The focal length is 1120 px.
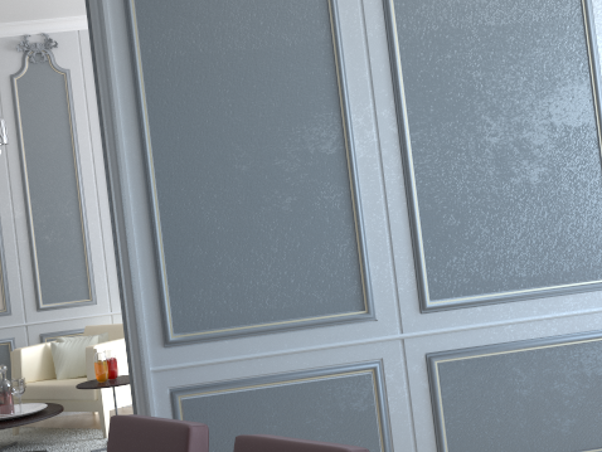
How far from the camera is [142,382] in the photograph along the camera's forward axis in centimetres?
421

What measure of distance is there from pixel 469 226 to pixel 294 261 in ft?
2.33

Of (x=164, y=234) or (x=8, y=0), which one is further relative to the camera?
(x=8, y=0)

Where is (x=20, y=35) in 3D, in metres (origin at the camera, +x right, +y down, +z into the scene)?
(-1.95, -1.32, 7.68)

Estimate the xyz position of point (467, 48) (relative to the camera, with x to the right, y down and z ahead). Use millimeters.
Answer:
(656, -700, 4420)

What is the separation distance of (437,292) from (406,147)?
1.90ft

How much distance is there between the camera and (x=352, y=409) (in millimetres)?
4325

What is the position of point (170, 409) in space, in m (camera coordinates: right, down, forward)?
(-0.49, 0.69, 4.22)

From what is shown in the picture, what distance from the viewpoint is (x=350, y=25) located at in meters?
4.34

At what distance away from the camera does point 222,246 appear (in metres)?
4.25

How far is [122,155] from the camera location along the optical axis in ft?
13.7

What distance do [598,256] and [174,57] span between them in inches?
72.9

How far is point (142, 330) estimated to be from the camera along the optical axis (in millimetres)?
4186

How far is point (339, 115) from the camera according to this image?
171 inches

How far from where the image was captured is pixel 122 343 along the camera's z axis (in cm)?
679

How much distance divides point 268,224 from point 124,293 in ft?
2.00

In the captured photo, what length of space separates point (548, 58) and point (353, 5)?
32.0 inches

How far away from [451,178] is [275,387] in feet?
3.49

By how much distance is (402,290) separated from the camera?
172 inches

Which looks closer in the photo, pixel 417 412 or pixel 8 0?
pixel 417 412

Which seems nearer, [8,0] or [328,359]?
[328,359]
